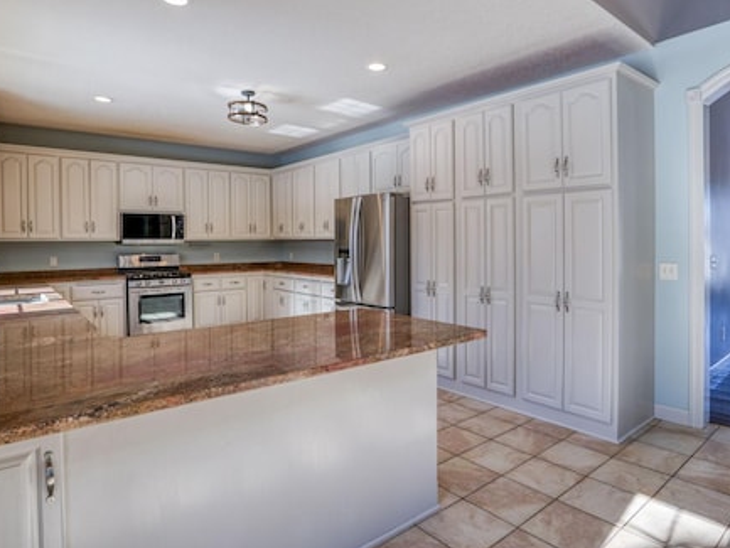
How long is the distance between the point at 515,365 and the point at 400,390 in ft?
5.85

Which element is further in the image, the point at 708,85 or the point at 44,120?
the point at 44,120

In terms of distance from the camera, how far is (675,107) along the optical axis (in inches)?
120

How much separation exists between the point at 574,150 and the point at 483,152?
0.77m

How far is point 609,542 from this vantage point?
2.03 m

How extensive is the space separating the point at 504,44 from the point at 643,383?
101 inches

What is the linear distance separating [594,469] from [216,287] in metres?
5.00

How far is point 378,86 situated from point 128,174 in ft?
11.6

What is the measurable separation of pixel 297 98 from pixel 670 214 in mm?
3278

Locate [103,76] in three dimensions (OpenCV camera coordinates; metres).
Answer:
(-2.05, -1.57, 3.84)

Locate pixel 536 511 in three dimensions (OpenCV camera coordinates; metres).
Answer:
(0.85, 1.16, 2.29)

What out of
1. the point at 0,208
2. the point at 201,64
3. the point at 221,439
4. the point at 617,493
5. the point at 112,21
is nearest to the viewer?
the point at 221,439

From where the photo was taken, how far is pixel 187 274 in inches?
240

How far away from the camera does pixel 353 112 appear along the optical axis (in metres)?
4.80

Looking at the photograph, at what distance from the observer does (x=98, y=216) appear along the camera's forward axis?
18.9 ft

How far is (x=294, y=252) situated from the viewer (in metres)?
7.18

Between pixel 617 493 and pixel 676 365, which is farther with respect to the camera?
pixel 676 365

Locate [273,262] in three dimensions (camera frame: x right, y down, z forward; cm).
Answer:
(-136, -20, 735)

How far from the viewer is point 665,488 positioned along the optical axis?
95.0 inches

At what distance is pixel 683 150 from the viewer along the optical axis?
3036 millimetres

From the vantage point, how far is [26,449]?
4.26 feet

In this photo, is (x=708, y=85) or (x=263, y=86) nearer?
(x=708, y=85)

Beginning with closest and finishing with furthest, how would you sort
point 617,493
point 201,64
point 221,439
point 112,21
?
point 221,439
point 617,493
point 112,21
point 201,64
